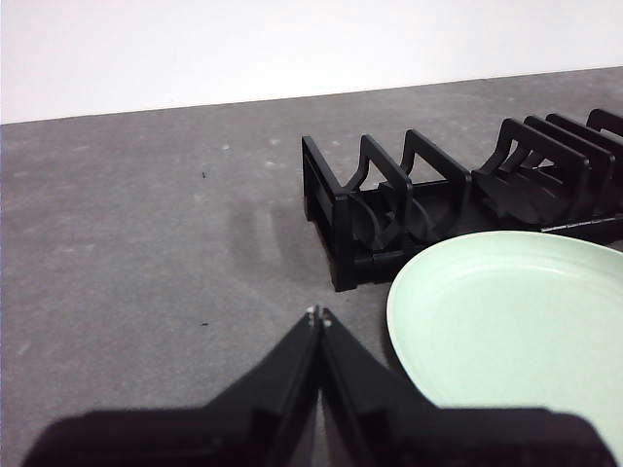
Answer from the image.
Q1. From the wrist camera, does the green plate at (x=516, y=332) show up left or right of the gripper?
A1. Right

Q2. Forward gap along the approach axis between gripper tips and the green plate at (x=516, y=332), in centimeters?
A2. 12.8cm

